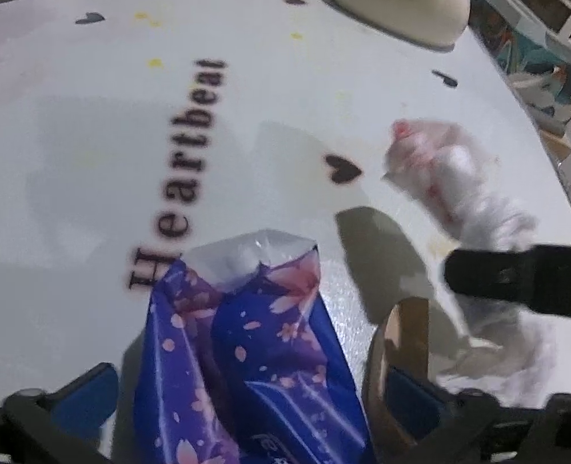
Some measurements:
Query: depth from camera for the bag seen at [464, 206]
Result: 7.2 in
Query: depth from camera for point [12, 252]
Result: 7.7 in
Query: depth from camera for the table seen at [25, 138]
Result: 9.6 in
